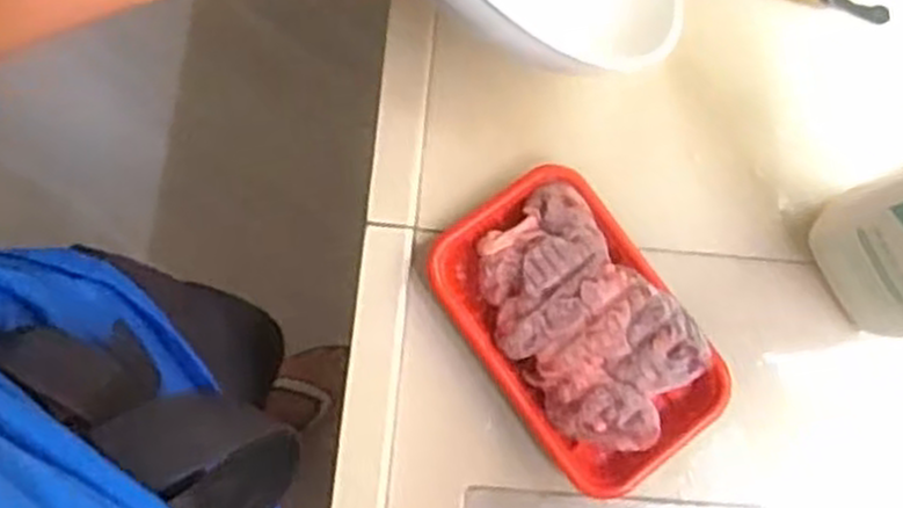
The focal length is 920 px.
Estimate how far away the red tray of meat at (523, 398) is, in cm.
52.9
